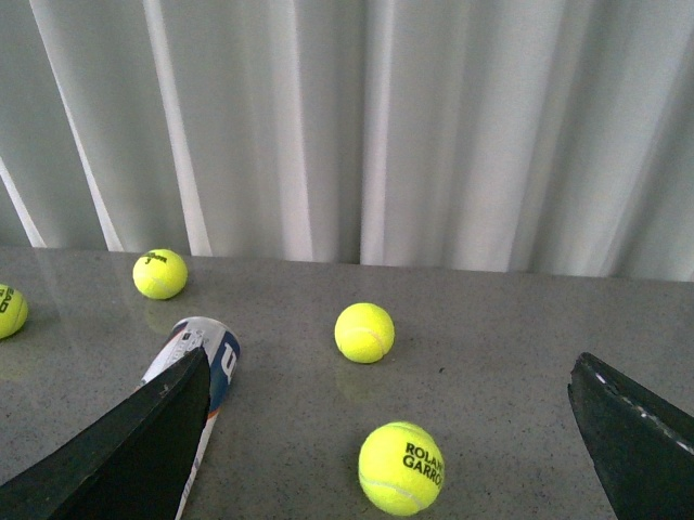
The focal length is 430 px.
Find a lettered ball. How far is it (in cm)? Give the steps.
Pixel: (159, 271)
Edge pixels: (159, 249), (159, 299)
Span in pixels = 299 - 249 = 50 px
Actual span ≈ 6.8 cm
Depth = focal length · actual span / span in pixels = 430 · 6.8 / 50 = 58.5 cm
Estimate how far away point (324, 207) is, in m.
0.655
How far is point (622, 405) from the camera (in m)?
0.081
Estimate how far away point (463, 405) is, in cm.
44.6
